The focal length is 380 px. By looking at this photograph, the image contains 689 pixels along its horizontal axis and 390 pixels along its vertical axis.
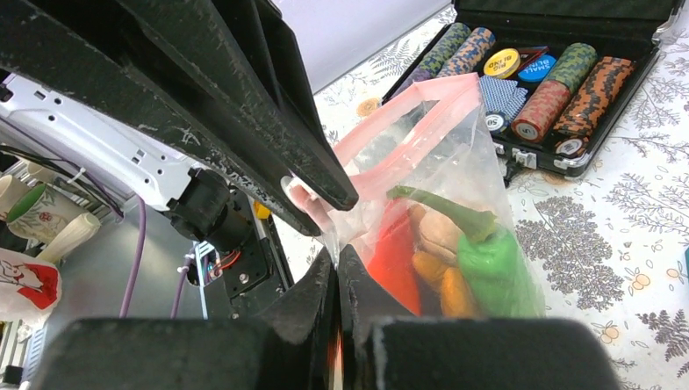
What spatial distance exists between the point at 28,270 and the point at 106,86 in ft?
2.552

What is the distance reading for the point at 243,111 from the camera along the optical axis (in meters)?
0.108

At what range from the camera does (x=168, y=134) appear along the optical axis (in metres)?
0.109

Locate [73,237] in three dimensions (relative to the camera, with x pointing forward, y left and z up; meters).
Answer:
(0.753, 0.550, -0.086)

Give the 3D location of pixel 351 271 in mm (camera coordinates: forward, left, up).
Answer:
(108, -2, -22)

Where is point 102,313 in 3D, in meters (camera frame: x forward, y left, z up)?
(0.642, 0.420, -0.205)

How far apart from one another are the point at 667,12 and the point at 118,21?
57.9 cm

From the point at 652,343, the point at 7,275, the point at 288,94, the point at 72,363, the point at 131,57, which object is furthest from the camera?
the point at 7,275

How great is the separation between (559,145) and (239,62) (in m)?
0.446

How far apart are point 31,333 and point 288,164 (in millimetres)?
856

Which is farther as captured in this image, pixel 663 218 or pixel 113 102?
pixel 663 218

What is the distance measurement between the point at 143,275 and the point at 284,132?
2.150ft

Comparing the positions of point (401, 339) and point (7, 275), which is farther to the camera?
point (7, 275)

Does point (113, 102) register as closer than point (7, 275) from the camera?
Yes

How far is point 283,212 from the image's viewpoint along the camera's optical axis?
0.409 ft

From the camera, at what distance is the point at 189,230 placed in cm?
49.7

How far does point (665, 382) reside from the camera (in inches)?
12.02

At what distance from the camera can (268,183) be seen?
119 millimetres

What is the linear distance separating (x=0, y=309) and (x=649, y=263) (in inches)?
36.24

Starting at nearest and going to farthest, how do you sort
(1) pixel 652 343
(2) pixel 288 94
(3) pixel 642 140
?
(2) pixel 288 94 → (1) pixel 652 343 → (3) pixel 642 140

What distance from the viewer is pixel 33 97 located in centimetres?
36.3

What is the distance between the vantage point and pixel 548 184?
442 millimetres

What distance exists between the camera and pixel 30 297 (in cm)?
65.8
